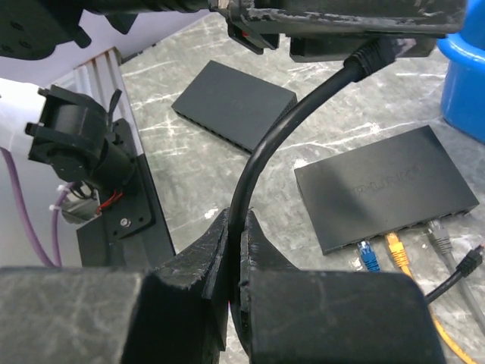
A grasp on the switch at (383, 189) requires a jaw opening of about 99 mm.
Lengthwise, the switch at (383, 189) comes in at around 157 mm.
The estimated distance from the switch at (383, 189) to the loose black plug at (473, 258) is 99 mm.
